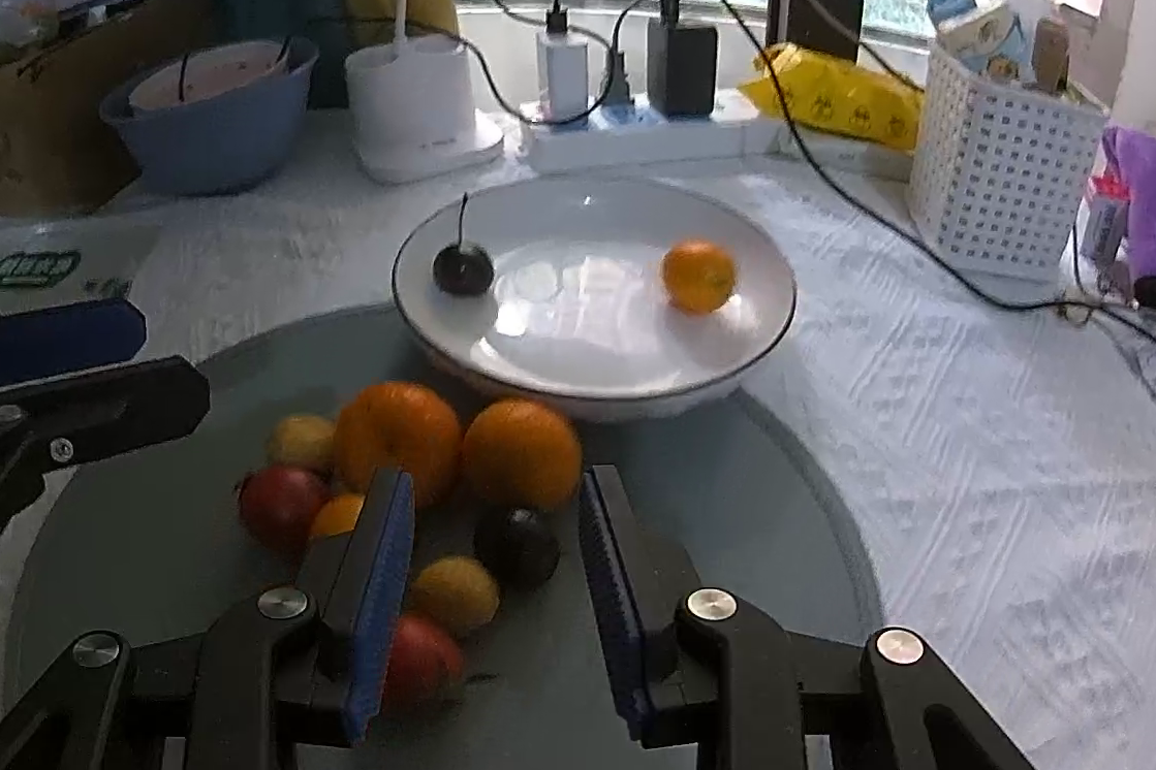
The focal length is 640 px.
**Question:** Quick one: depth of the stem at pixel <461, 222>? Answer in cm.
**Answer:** 32.4 cm

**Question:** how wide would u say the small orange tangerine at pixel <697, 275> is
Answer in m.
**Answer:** 0.034 m

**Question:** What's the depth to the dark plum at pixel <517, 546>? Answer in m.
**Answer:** 0.178 m

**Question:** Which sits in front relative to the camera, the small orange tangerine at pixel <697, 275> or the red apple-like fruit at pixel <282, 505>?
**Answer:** the red apple-like fruit

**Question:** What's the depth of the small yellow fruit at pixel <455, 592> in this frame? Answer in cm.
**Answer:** 17.0 cm

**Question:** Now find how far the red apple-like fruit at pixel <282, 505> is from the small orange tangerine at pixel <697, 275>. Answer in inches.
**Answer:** 7.5 in

